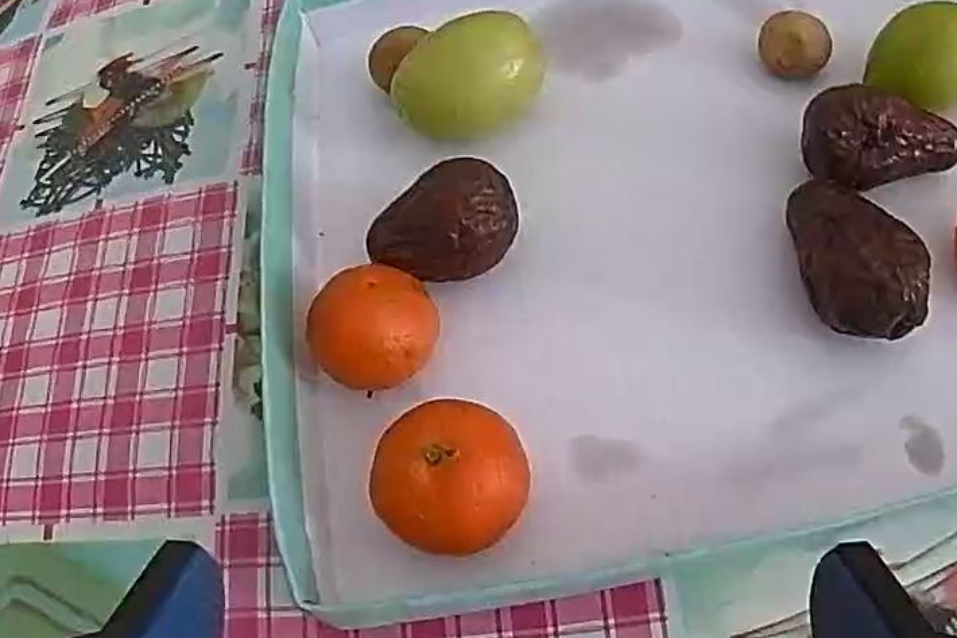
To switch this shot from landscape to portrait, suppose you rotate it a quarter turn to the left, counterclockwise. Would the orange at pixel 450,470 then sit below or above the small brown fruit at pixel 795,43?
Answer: Below
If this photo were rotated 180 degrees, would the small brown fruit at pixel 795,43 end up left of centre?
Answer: Yes
